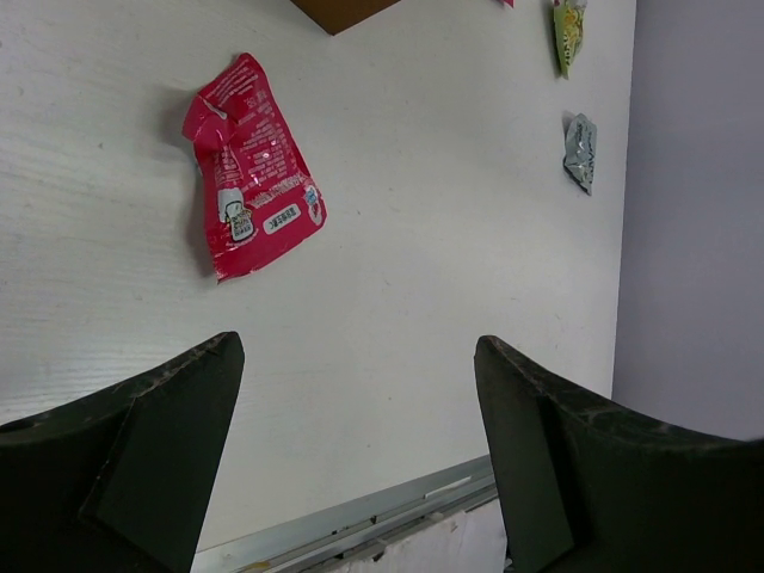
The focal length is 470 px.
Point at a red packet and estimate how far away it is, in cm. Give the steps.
Location: (264, 203)
Endpoints: (201, 90), (278, 255)
Span in the image = √((278 − 201)² + (255 − 90)²) = 182 px
Actual span ≈ 9.1 cm
Depth = focal length × actual span / span in the image = 470 × 9.1 / 182 = 23.5 cm
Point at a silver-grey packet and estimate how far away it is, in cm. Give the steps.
Location: (581, 131)
Endpoints: (577, 182), (582, 115)
Span in the image = √((582 − 577)² + (182 − 115)²) = 67 px
Actual span ≈ 8.2 cm
Depth = focal length × actual span / span in the image = 470 × 8.2 / 67 = 57.5 cm
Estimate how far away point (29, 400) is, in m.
0.189
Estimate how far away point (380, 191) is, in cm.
33.4
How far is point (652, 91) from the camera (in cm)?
77.0
